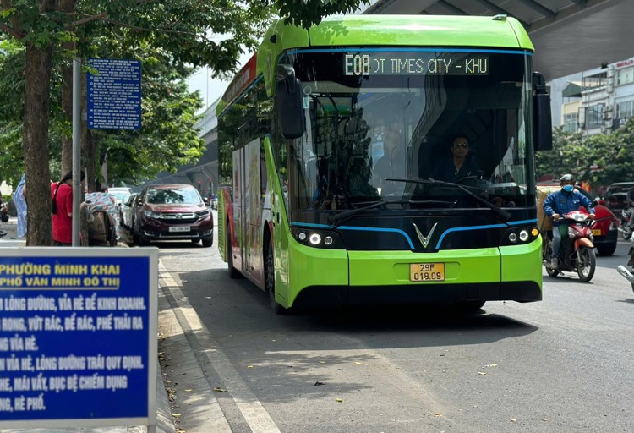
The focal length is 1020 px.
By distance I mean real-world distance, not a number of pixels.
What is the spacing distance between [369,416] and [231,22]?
419 inches

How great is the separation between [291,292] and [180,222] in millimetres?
18590

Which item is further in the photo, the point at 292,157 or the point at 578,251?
the point at 578,251

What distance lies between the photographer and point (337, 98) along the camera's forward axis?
9658 millimetres

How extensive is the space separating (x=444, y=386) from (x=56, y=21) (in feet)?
22.1

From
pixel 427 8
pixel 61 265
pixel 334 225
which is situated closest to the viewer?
pixel 61 265

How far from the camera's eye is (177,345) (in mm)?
9707

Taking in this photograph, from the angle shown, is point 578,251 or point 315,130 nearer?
point 315,130

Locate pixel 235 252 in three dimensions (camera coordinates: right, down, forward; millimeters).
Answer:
(-1234, 544, 15483)

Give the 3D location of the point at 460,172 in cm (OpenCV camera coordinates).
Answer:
(136, -41, 975)

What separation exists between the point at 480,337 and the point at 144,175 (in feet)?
126

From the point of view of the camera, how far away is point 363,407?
260 inches

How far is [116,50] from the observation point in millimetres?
21134

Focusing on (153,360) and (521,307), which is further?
(521,307)

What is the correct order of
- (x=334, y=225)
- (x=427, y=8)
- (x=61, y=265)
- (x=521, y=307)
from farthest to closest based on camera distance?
(x=427, y=8) > (x=521, y=307) > (x=334, y=225) > (x=61, y=265)

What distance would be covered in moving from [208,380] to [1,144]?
97.2 ft

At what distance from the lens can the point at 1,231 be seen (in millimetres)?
11646

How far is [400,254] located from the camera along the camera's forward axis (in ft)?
31.5

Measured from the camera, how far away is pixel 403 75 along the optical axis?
9772mm

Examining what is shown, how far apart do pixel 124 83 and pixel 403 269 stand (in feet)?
23.2

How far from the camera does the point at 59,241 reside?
1486cm

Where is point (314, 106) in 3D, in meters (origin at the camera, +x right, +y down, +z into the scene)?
(-0.02, -1.03, 9.66)

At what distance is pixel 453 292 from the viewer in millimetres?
9705
